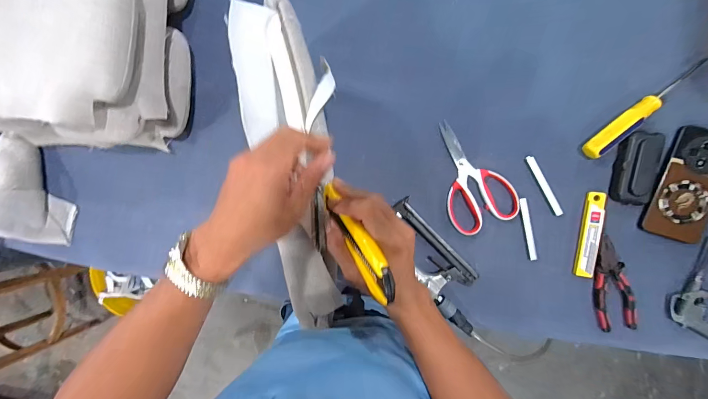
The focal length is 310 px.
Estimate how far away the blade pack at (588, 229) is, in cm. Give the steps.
Opposite edges: (598, 192), (582, 277)
True span across the view ~ 13.7 cm
Span in the image = sqrt((598 - 582)**2 + (277 - 192)**2) = 86 px
Depth = focal length * true span / span in the image = 310 * 13.7 / 86 = 49.4 cm
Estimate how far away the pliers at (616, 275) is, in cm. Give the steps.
Opposite edges: (601, 237), (611, 330)
True span across the view ~ 14.6 cm
Span in the image = sqrt((611 - 601)**2 + (330 - 237)**2) = 94 px
Depth = focal length * true span / span in the image = 310 * 14.6 / 94 = 48.1 cm
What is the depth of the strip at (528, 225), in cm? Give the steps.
Opposite edges: (522, 198), (533, 261)
True span across the view ~ 10.4 cm
Span in the image = sqrt((533 - 522)**2 + (261 - 198)**2) = 64 px
Depth = focal length * true span / span in the image = 310 * 10.4 / 64 = 50.4 cm
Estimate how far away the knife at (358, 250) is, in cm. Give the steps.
Opposite edges: (330, 182), (391, 302)
True span across the view ~ 13.4 cm
Span in the image = sqrt((391 - 330)**2 + (302 - 182)**2) = 135 px
Depth = focal length * true span / span in the image = 310 * 13.4 / 135 = 30.8 cm
